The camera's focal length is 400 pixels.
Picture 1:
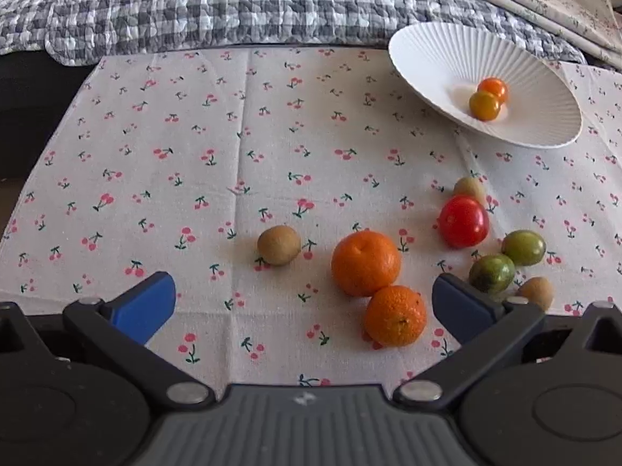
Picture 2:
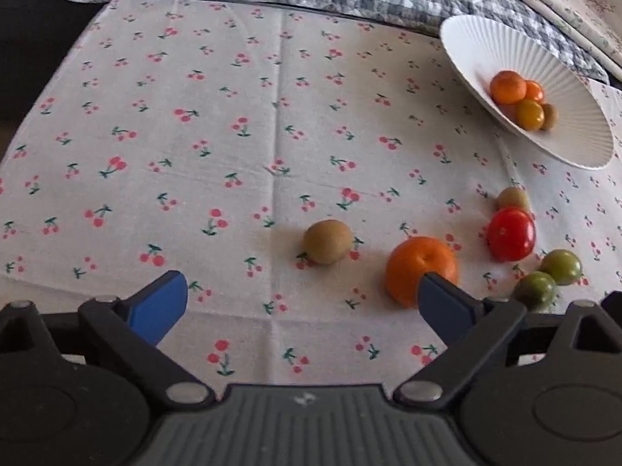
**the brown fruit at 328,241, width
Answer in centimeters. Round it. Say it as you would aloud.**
Three centimetres.

